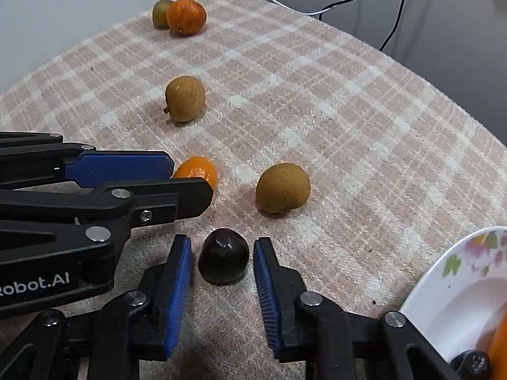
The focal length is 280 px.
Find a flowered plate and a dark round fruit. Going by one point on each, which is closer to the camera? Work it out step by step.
Flowered plate: pixel (447, 278), depth ~ 8.9 cm
Dark round fruit: pixel (224, 258), depth ~ 11.5 cm
Comparison: 8.9 < 11.5
Closer: flowered plate
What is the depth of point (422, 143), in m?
0.16
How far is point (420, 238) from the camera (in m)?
0.13
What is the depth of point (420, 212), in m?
0.14
